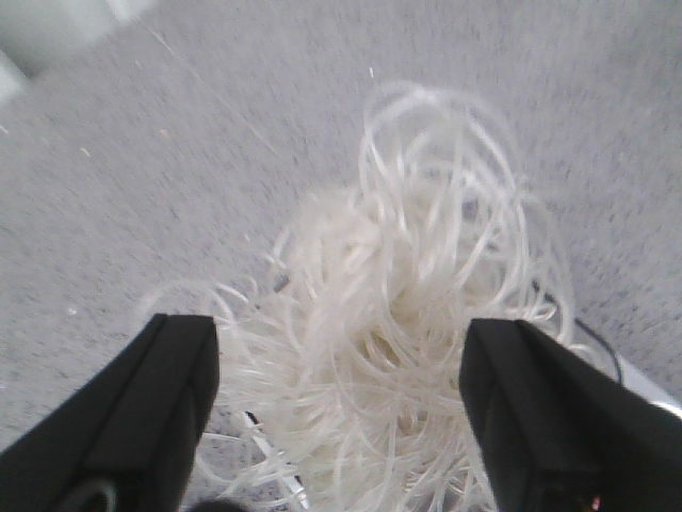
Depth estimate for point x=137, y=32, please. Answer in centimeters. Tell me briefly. From where the picture was taken, point x=137, y=32 is about 42.7 cm away.
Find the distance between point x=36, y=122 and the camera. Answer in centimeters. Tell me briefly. Point x=36, y=122 has a depth from the camera of 39.0 cm.
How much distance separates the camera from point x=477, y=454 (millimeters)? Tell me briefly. In this image, the depth of point x=477, y=454 is roughly 195 mm.
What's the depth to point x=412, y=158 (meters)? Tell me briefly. Point x=412, y=158 appears at a camera distance of 0.332 m.
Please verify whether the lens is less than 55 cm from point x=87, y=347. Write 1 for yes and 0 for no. 1
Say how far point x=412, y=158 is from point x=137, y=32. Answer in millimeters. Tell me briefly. The 3D distance between point x=412, y=158 and point x=137, y=32 comes to 258 mm.
